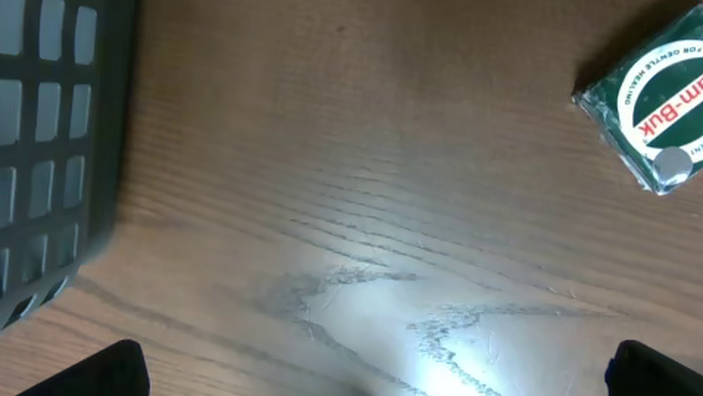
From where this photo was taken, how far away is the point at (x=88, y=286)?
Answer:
Close to 325 mm.
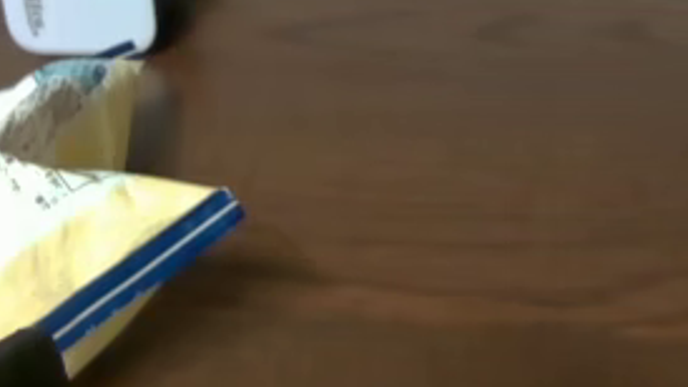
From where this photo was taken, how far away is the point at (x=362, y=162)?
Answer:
Close to 412 mm.
